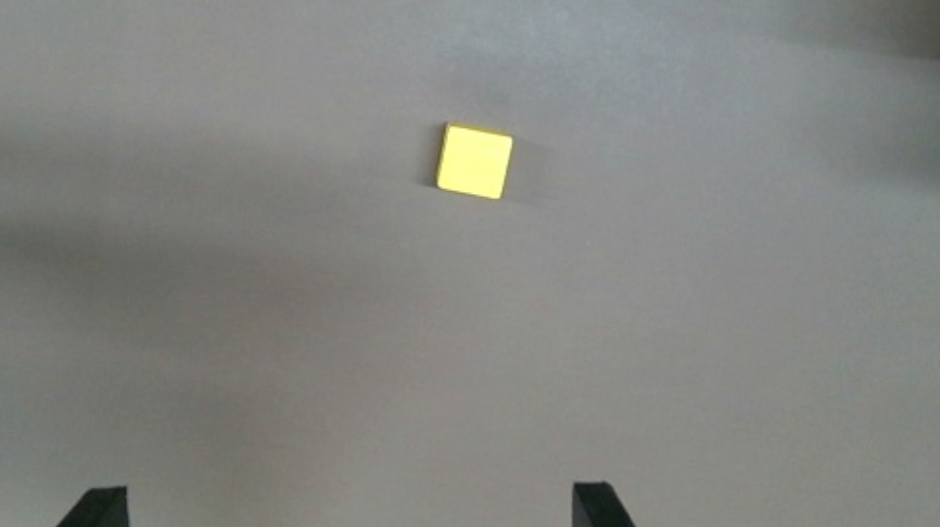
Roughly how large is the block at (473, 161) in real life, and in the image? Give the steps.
Actual span ≈ 5.4 cm
Endpoints: (439, 155), (508, 168)
Span in the image = √((508 − 439)² + (168 − 155)²) = 70 px
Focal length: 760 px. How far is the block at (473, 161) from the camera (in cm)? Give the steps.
Depth = focal length × actual span / span in the image = 760 × 5.4 / 70 = 58.6 cm
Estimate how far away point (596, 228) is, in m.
0.632
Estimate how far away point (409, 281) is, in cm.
64.8
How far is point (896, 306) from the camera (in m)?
0.635
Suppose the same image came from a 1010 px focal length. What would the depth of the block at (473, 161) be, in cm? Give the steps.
Depth = focal length × actual span / span in the image = 1010 × 5.4 / 70 = 77.9 cm
